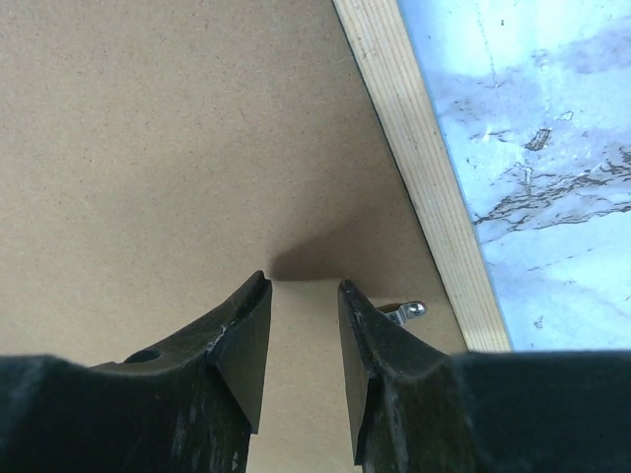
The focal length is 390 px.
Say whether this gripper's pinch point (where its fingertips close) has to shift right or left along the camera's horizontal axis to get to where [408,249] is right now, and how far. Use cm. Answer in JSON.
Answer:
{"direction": "right", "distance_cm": 3.8}

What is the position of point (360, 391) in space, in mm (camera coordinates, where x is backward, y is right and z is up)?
(-80, 9, -32)

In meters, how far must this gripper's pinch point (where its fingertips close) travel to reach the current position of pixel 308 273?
0.008

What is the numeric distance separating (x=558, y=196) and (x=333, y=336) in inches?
3.98

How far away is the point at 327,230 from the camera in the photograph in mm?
142

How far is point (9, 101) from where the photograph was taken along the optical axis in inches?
5.63

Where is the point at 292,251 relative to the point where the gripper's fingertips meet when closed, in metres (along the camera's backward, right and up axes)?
(-0.001, -0.004, 0.015)

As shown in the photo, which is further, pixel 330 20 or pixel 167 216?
pixel 167 216

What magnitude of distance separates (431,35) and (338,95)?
1.23 inches

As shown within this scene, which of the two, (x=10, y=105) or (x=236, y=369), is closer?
(x=236, y=369)

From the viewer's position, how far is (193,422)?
62 millimetres

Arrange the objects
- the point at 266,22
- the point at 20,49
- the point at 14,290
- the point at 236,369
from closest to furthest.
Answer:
the point at 236,369 → the point at 266,22 → the point at 20,49 → the point at 14,290

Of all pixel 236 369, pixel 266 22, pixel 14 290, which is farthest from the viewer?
pixel 14 290

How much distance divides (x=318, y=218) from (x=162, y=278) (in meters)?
0.08

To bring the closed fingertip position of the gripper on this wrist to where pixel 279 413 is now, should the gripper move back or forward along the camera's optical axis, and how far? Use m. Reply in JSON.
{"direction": "forward", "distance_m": 0.056}

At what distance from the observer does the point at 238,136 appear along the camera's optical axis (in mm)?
131

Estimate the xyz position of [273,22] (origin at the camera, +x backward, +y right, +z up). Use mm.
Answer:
(-111, -13, 63)

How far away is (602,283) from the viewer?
0.448 feet

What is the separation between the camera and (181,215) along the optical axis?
0.499ft

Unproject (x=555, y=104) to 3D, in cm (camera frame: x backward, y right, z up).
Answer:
(-11.2, 7.0, 4.0)

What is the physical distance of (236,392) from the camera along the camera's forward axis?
90 millimetres

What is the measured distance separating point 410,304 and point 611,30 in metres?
0.10

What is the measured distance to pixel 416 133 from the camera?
0.353ft

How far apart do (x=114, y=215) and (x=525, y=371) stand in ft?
0.54

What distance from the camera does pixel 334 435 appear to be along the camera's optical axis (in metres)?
0.20

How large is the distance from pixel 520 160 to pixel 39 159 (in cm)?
17.9
